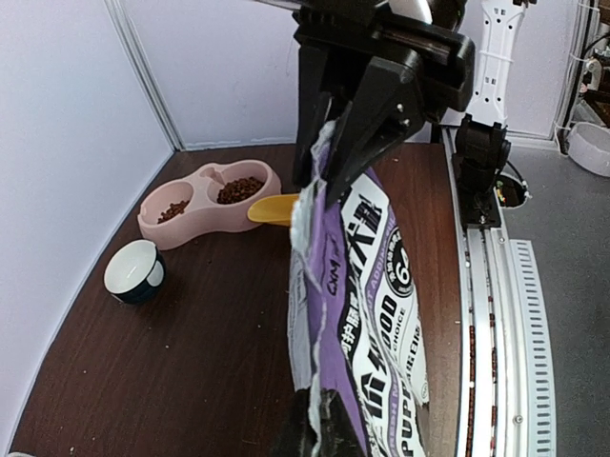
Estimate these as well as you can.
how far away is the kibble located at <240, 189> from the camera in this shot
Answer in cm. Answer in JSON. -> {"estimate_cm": 59}
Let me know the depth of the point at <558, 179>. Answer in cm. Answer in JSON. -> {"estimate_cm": 52}
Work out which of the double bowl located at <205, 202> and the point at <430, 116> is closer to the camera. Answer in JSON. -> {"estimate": "point at <430, 116>"}
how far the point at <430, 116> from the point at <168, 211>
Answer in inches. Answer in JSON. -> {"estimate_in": 23}
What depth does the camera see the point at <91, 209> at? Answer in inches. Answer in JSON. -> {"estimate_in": 24}
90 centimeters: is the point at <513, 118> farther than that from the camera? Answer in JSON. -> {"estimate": false}
